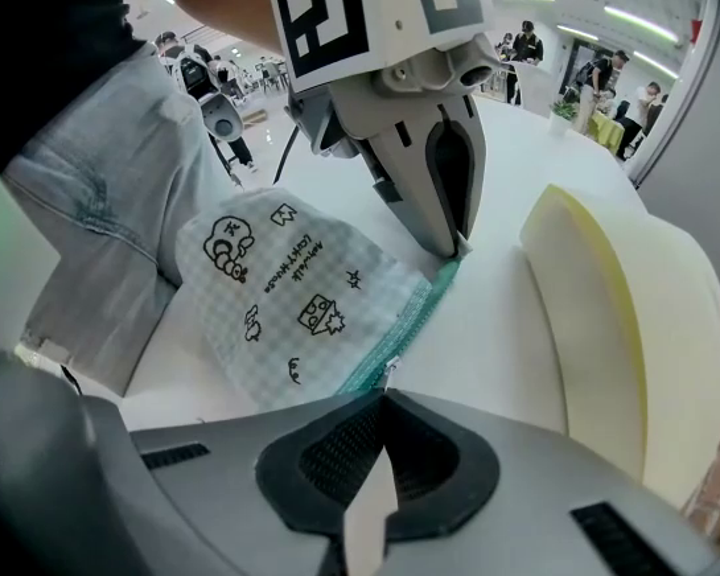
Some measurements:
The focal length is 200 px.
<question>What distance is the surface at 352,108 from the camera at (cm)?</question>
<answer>Its depth is about 7 cm.</answer>
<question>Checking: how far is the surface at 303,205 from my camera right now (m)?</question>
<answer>The depth is 0.14 m.</answer>
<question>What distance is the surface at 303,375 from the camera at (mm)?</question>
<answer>Somewhere near 110 mm.</answer>
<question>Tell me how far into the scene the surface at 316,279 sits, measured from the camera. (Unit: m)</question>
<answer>About 0.13 m.</answer>
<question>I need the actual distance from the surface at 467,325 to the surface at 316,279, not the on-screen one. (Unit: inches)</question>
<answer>I get 4 in.</answer>
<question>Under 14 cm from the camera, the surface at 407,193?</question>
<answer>yes</answer>
